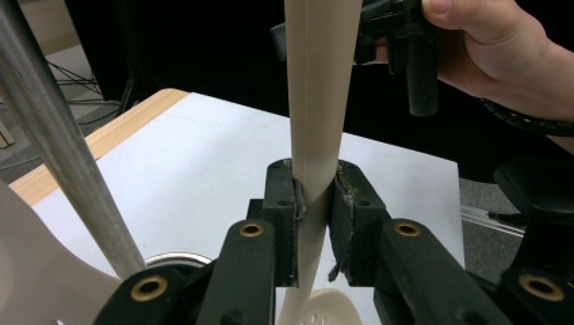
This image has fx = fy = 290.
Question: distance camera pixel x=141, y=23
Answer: Pixel x=141, y=23 sits 49.3 inches from the camera.

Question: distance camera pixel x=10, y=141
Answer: Pixel x=10, y=141 sits 54.2 inches from the camera.

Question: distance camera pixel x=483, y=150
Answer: Pixel x=483, y=150 sits 42.3 inches from the camera.

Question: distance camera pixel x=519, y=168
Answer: Pixel x=519, y=168 sits 13.6 inches from the camera.

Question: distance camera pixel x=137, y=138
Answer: Pixel x=137, y=138 sits 18.4 inches from the camera.

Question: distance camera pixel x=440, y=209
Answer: Pixel x=440, y=209 sits 15.4 inches from the camera.

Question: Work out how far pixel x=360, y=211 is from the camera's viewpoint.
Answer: The estimated depth of pixel x=360, y=211 from the camera is 2.9 inches.

